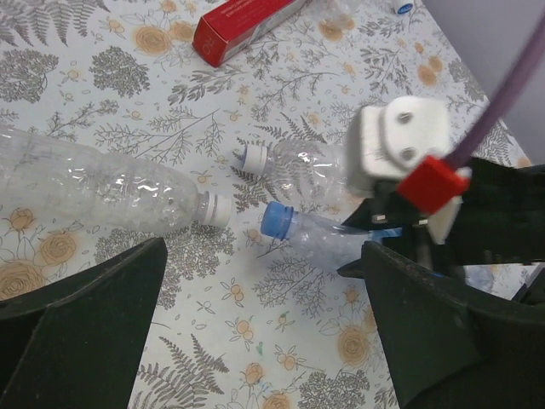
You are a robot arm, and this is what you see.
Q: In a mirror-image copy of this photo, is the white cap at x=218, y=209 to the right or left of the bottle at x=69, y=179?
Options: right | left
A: left
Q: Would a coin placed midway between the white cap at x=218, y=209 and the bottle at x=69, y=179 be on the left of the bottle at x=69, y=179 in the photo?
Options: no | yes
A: no
